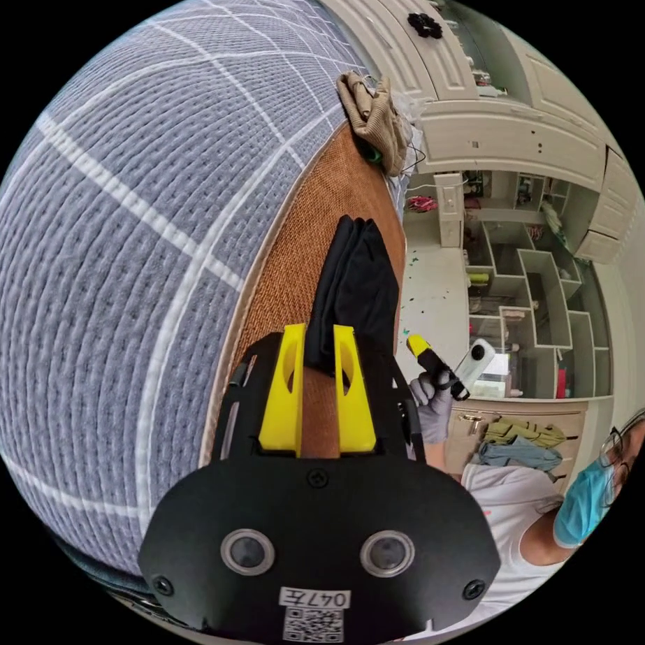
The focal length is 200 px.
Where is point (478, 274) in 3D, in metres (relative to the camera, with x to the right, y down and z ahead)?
(2.417, -0.765, 2.452)

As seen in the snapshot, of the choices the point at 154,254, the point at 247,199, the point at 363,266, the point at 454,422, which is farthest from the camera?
the point at 454,422

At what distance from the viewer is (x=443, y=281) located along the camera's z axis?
2491 millimetres

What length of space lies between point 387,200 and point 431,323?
1941 mm

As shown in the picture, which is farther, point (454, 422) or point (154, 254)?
point (454, 422)

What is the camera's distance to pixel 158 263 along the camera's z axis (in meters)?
0.148

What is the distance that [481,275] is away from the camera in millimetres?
2422

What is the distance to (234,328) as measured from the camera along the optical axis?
0.231 m

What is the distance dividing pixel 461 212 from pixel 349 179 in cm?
226.7

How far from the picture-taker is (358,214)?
0.582 metres

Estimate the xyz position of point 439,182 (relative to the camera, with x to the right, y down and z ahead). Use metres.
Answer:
(1.250, -1.511, 1.590)

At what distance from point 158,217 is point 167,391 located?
0.578 ft

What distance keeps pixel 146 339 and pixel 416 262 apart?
3280 millimetres

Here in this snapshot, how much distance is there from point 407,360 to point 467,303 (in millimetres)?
1138

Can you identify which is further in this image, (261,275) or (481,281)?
(481,281)

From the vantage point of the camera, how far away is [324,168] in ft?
1.368

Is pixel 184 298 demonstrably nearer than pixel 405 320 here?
Yes

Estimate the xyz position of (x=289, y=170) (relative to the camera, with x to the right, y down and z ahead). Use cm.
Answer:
(-6.3, -29.2, 31.1)

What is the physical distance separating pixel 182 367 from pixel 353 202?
621 mm

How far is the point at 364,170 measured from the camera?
2.114 ft

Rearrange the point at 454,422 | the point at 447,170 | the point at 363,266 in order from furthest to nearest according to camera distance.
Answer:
1. the point at 454,422
2. the point at 447,170
3. the point at 363,266

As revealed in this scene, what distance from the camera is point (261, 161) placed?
248 millimetres

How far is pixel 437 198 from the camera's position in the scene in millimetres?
1790
